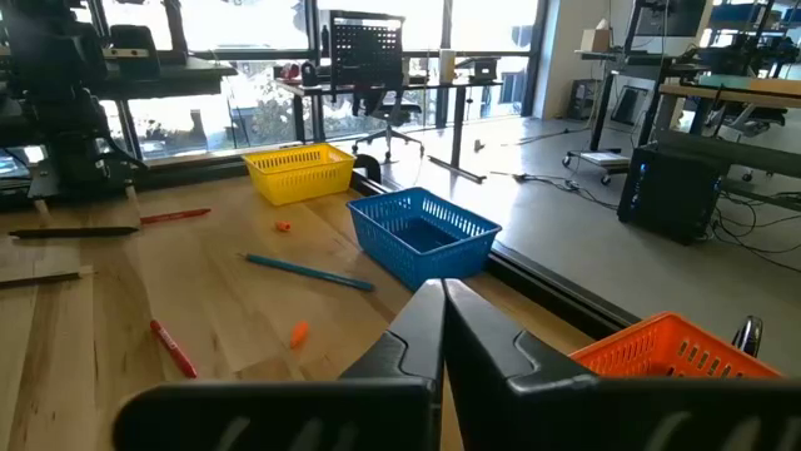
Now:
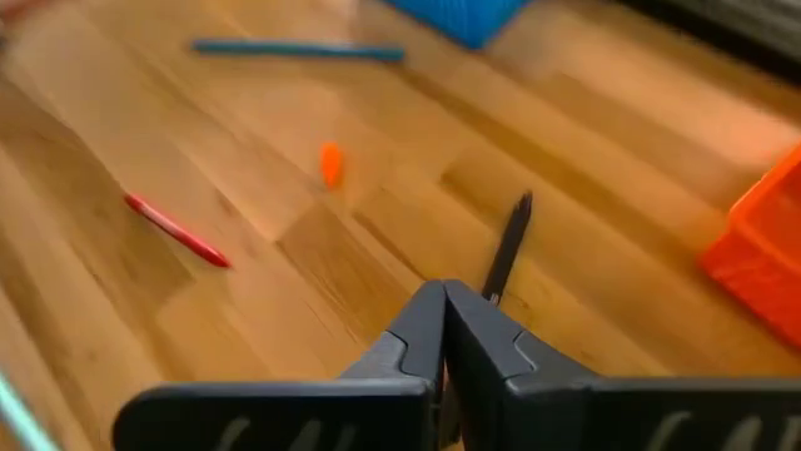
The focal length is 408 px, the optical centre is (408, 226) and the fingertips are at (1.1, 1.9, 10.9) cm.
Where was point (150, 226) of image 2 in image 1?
[157, 343]
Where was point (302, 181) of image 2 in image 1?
[275, 341]
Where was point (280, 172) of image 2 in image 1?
[264, 334]
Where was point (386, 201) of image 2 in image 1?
[325, 365]
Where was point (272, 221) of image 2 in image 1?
[241, 359]
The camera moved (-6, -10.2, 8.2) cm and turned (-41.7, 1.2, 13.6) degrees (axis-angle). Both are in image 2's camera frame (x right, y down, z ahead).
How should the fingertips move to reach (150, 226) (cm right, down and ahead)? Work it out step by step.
Same point in image 1: (157, 343)
Lens distortion: small
With the camera's turn undone = (157, 343) rotated by (41.7, -1.2, -13.6) degrees = (140, 95)
Disparity in y = 95 - 226 = -131 px
Pixels from centre = 95 - 226 = -131 px
Depth = (focal length · move down - pixels from centre · move ahead) / disparity = (408 · (-10.2) - (-131) · 8.2) / (-131) = (-4161.6 - (-1074.2)) / (-131) = -3087.4 / (-131) = 23.6 cm
Right of the camera ≈ -15.1 cm
Down from the camera ≈ 0.0 cm
From the fingertips = (right, down, depth) - fingertips = (-15.1, 0.0, 23.6) - (1.1, 1.9, 10.9) = (-16.2, -1.9, 12.7) cm
Would closing now pinch that exact spot? no
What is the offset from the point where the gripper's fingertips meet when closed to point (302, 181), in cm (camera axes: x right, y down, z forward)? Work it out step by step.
Same point in image 1: (275, 341)
Lens distortion: small
With the camera's turn undone = (275, 341) rotated by (41.7, -1.2, -13.6) degrees = (254, 63)
Disparity in y = 63 - 181 = -118 px
Pixels from centre = 63 - 226 = -163 px
Depth = (focal length · move down - pixels from centre · move ahead) / disparity = (408 · (-10.2) - (-163) · 8.2) / (-118) = (-4161.6 - (-1336.6)) / (-118) = -2825 / (-118) = 23.9 cm
Right of the camera = (x - centre x) · depth / focal length = (302 - 408) · 23.9 / 408 = -6.2 cm
Down from the camera = (y - centre y) · depth / focal length = (181 - 226) · 23.9 / 408 = -2.6 cm
From the fingertips = (right, down, depth) - fingertips = (-6.2, -2.6, 23.9) - (1.1, 1.9, 10.9) = (-7.3, -4.5, 13.0) cm
Would closing now pinch that exact spot? no
